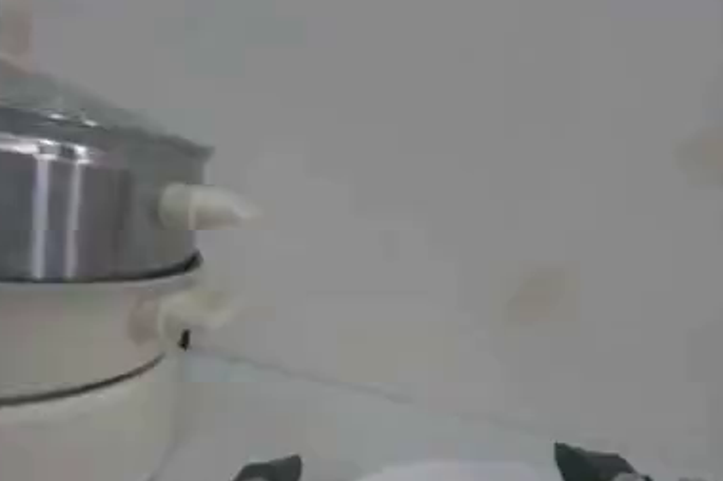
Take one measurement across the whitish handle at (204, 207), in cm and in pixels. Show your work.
Actual size ≈ 5.0 cm
Endpoints: (158, 207), (254, 207)
Size in pixels = 254 - 158 = 96 px
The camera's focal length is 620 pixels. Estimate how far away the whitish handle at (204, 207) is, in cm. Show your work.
Distance from the camera = focal length · actual size / size in pixels = 620 · 5.0 / 96 = 32.3 cm
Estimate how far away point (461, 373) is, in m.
0.657
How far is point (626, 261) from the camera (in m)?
0.616
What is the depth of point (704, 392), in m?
0.632
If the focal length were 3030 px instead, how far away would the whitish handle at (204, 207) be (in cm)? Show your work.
Distance from the camera = focal length · actual size / size in pixels = 3030 · 5.0 / 96 = 157.8 cm
